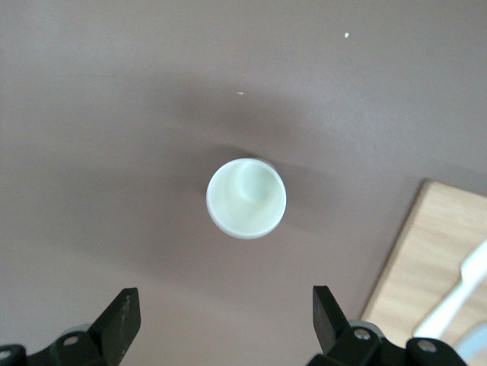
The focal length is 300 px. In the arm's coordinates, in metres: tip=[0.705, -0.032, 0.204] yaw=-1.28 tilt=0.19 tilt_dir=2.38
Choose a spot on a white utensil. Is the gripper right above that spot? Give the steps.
White utensil: pixel (456, 297)
Where the gripper would land: (261, 200)
Offset right in the image ≈ 0.224 m
Offset up in the image ≈ -0.106 m
Image right, in the arm's axes = (cos(yaw), sin(yaw)) = (cos(-1.28), sin(-1.28)) = (0.287, -0.958)
Image up, in the arm's axes = (-sin(yaw), cos(yaw)) = (0.958, 0.287)
Move = offset right · image right + offset up · image up = 0.224 · (0.287, -0.958) + (-0.106) · (0.958, 0.287) = (-0.037, -0.245) m
Goal = tip + move = (0.705, -0.032) + (-0.037, -0.245) = (0.668, -0.277) m
Distance to move = √((-0.037)² + (-0.245)²) = 0.248 m
Lined up (within 0.02 m)? 0.248 ≥ 0.02, so no
